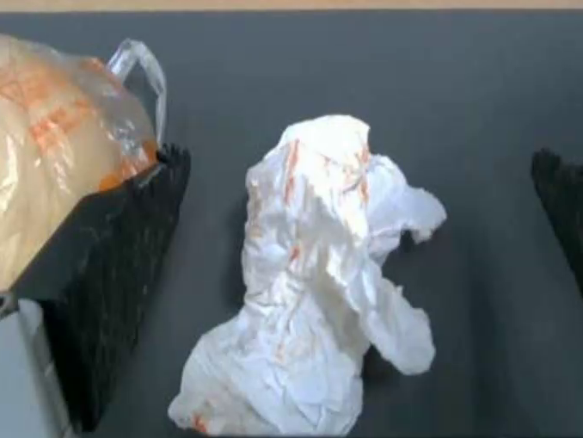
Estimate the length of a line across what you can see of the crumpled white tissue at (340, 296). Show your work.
Physical span: about 5.0 cm
Opposite edges: (242, 264), (430, 327)
Span in pixels = sqrt((430 - 242)^2 + (327 - 264)^2) = 198 px
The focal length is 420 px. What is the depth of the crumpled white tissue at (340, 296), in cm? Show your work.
Depth = focal length * physical span / span in pixels = 420 * 5.0 / 198 = 10.6 cm
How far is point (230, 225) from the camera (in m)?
0.140
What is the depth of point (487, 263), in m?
0.137
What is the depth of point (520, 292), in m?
0.133
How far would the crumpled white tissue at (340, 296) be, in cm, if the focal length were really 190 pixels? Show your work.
Depth = focal length * physical span / span in pixels = 190 * 5.0 / 198 = 4.8 cm
